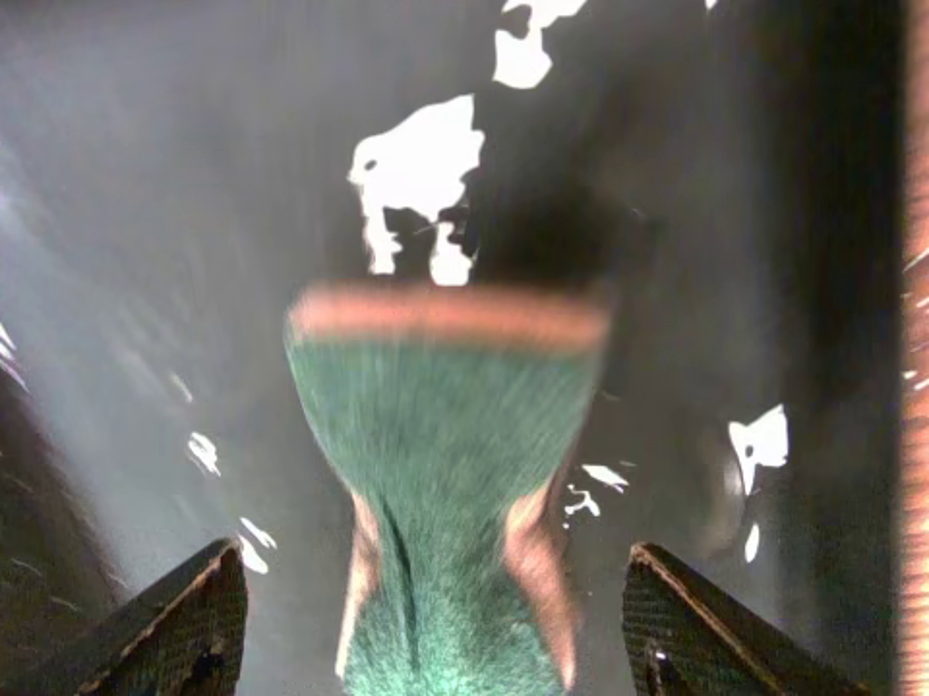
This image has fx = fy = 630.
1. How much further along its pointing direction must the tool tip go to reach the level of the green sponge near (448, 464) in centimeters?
2.0
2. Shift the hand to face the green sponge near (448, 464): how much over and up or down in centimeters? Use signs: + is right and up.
[+0.3, +0.6]
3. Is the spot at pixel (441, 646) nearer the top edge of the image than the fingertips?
no
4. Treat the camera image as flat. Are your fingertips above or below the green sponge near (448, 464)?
below
